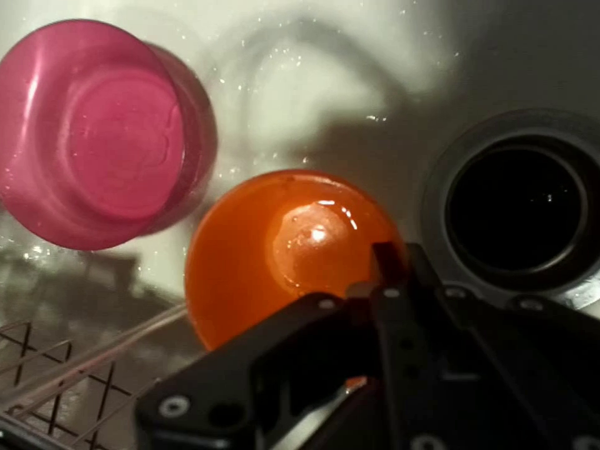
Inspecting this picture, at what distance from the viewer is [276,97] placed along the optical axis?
271mm

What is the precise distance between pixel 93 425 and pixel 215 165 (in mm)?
192

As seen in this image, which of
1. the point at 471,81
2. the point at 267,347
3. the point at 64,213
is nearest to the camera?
the point at 267,347

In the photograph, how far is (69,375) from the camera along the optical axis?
30.7 centimetres

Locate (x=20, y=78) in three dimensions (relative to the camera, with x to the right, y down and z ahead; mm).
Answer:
(-156, -82, 260)

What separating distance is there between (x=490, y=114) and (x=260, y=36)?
5.41 inches

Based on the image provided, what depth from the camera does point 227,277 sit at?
0.640ft

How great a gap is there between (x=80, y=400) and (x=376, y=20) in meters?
0.30

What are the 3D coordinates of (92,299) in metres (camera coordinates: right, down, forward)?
(-0.136, 0.049, 0.304)

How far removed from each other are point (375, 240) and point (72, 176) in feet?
0.68

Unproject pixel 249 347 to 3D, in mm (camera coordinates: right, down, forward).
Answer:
(-11, 27, 102)

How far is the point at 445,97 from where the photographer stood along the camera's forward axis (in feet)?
0.82

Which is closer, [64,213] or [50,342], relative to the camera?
[64,213]

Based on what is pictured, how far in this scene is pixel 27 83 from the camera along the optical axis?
0.26 metres

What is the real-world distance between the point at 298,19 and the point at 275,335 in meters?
0.21

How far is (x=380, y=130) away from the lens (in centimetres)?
26.1

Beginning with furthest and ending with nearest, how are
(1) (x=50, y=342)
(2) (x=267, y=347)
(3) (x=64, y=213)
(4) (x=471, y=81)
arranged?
1. (1) (x=50, y=342)
2. (3) (x=64, y=213)
3. (4) (x=471, y=81)
4. (2) (x=267, y=347)

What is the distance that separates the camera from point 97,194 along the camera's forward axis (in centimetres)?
29.5

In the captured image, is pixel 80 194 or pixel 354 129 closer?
pixel 354 129

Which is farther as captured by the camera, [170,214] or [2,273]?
[2,273]

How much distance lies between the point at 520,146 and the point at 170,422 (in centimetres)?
23.3

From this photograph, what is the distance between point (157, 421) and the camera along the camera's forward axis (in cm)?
8.1

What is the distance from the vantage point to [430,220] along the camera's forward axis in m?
0.26
